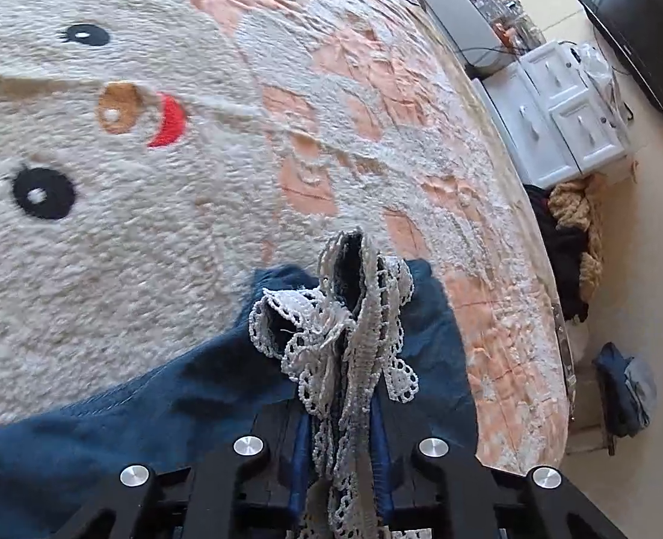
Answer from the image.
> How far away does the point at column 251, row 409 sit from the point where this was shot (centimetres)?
roughly 12.7 centimeters
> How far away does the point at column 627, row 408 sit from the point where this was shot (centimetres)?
roughly 93.9 centimeters
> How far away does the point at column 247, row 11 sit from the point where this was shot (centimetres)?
roughly 25.8 centimeters
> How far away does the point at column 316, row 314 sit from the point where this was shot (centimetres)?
roughly 11.1 centimeters
